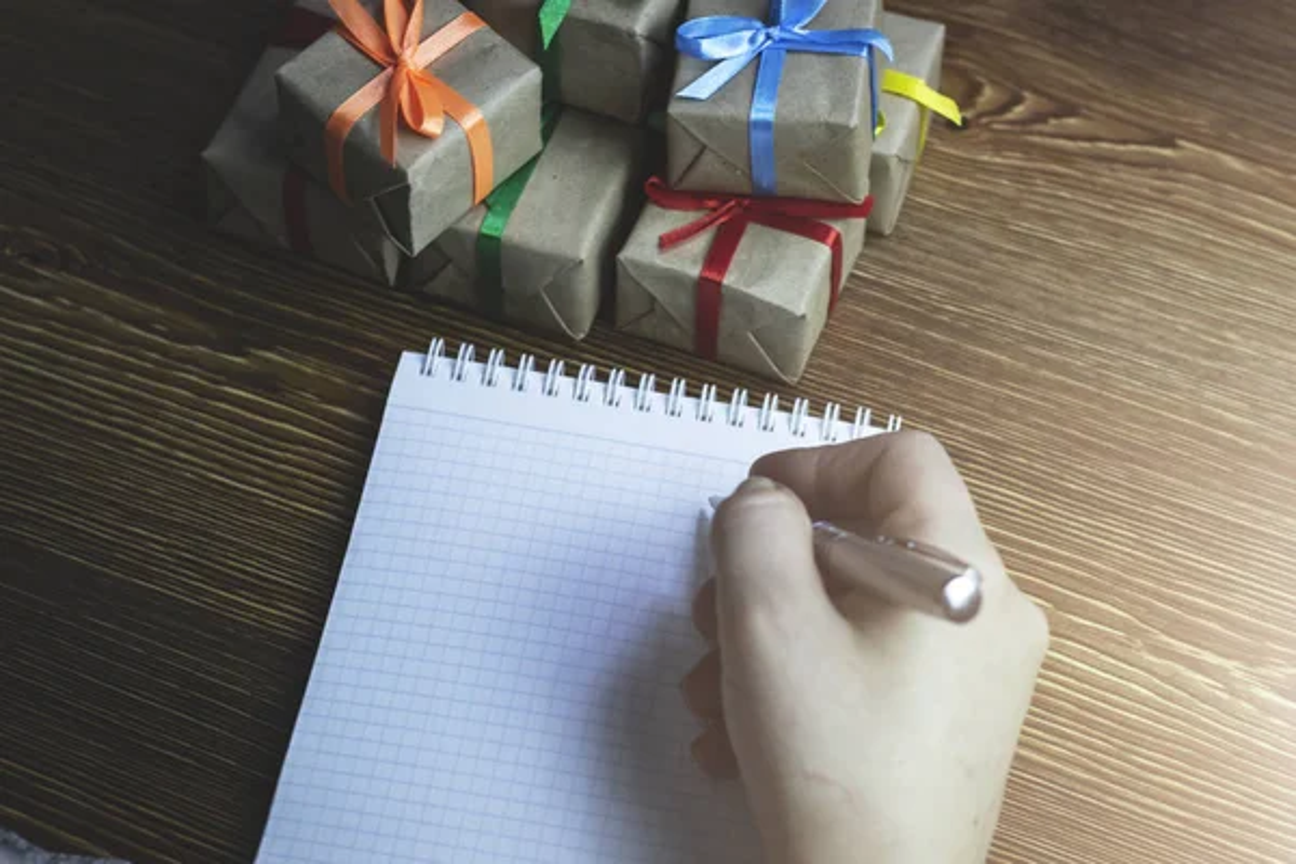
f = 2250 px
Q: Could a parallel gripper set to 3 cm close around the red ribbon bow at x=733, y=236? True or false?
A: False.
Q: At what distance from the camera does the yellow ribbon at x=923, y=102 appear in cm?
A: ~74.8 cm.
